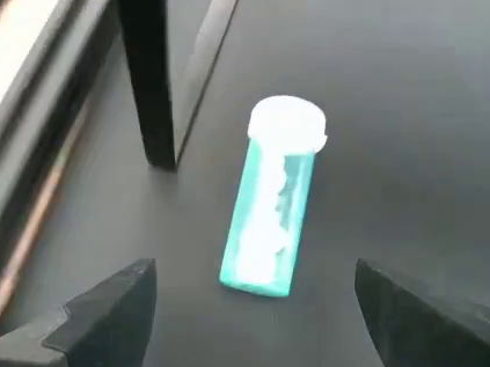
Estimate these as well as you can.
Depth aside, aligning with the blue bottle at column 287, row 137 needs a move of 13 mm right and 36 mm up.
In this image, the depth of the blue bottle is roughly 126 mm.
